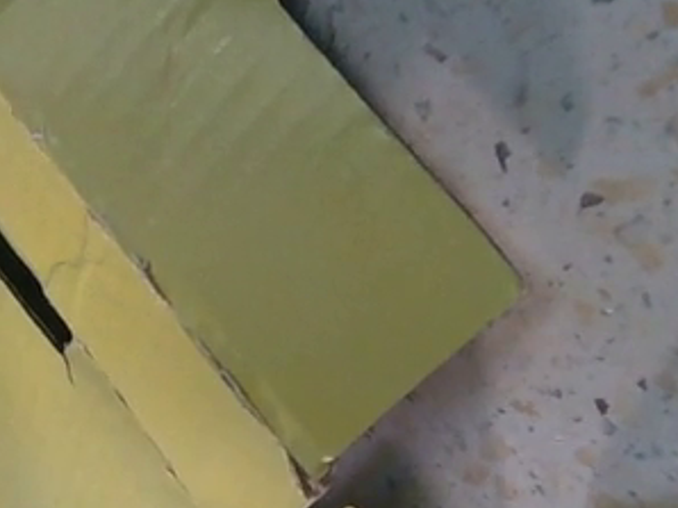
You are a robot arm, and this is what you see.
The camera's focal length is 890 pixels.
the spot at pixel (114, 399) range from camera - 12.5 cm
the spot at pixel (105, 55) depth - 10.1 cm
the spot at pixel (260, 397) compared to the spot at pixel (667, 340), nearer - the spot at pixel (667, 340)
the spot at pixel (670, 365) distance to camera - 7.7 cm
the spot at pixel (294, 474) distance to camera - 9.9 cm
